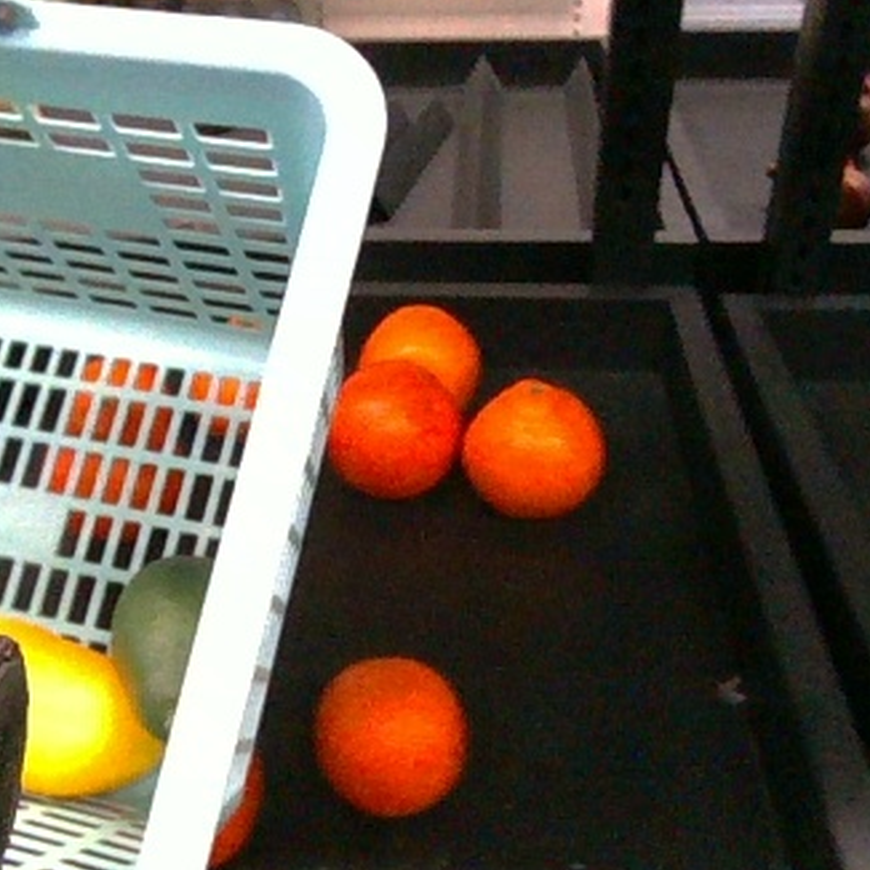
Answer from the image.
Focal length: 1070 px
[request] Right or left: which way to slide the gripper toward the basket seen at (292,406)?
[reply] left
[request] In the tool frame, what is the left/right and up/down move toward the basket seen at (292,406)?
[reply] 31 millimetres left, then 66 millimetres down
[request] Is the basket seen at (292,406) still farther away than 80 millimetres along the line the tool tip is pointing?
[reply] yes
